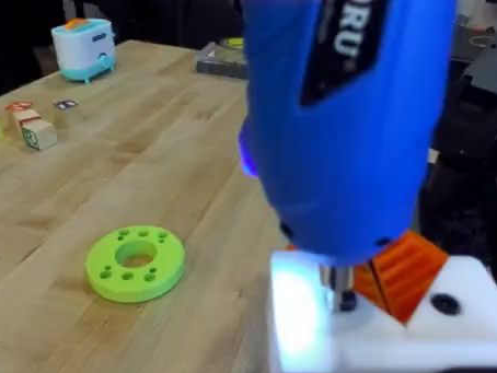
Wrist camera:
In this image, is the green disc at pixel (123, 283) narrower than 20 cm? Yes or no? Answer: yes
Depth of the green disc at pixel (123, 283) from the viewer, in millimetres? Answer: 345
